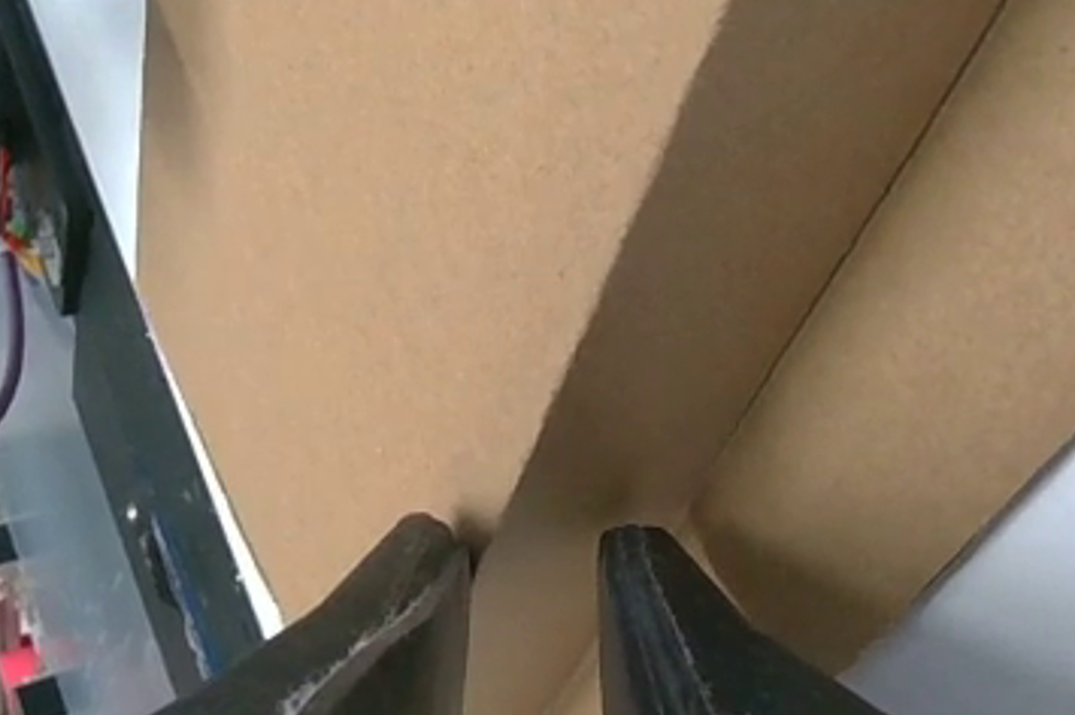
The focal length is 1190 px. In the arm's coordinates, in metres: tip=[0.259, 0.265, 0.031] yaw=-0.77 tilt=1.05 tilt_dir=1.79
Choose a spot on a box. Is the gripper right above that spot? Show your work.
Box: at (507, 65)
Where the gripper would land: (538, 536)
Gap right in the image ≈ 0.008 m (measured parallel to the ground, though from here the point appears left of the landing spot)
Gap up in the image ≈ 0.059 m
Image right, in the arm's axes = (cos(yaw), sin(yaw)) = (cos(-0.77), sin(-0.77)) = (0.718, -0.696)
Image up, in the arm's axes = (-sin(yaw), cos(yaw)) = (0.696, 0.718)
Move = gap right × image right + gap up × image up = 0.008 × (0.718, -0.696) + 0.059 × (0.696, 0.718) = (0.047, 0.037) m
Target = tip + move = (0.259, 0.265) + (0.047, 0.037) = (0.306, 0.302) m
Distance to move = √(0.047² + 0.037²) = 0.060 m
Lined up (within 0.02 m)? 0.060 ≥ 0.02, so no
